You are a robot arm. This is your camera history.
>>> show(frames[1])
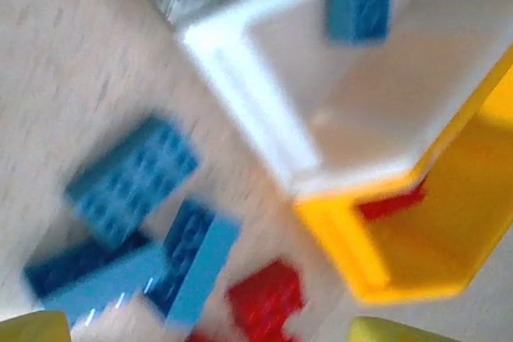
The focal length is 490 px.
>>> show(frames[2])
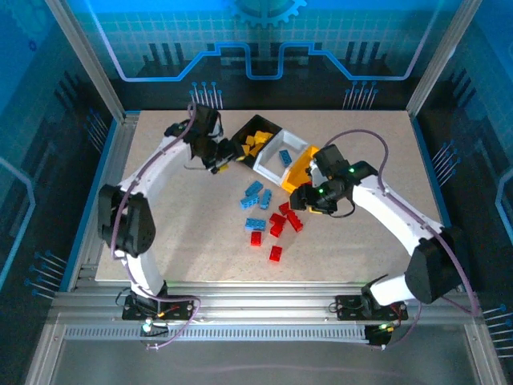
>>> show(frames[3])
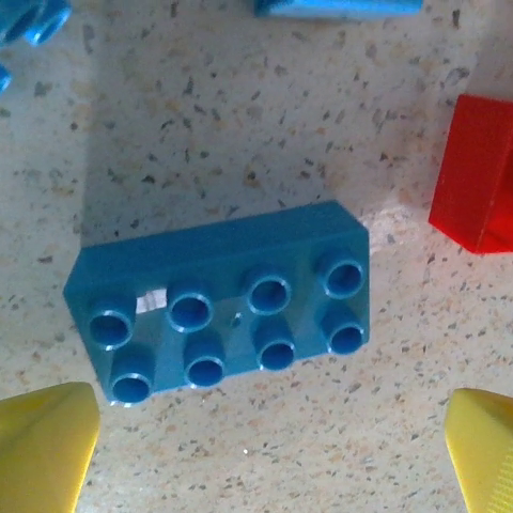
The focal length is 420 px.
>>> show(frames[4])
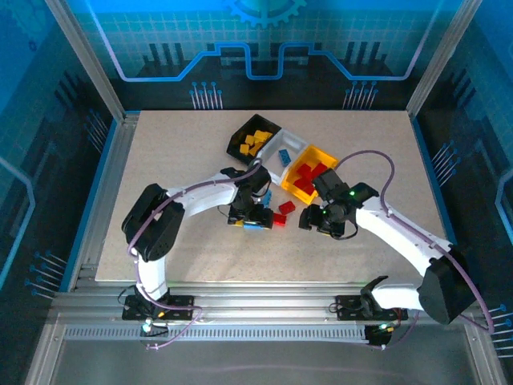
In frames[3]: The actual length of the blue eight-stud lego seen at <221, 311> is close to 6.1 cm.
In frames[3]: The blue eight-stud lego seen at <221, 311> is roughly 3.5 cm across.
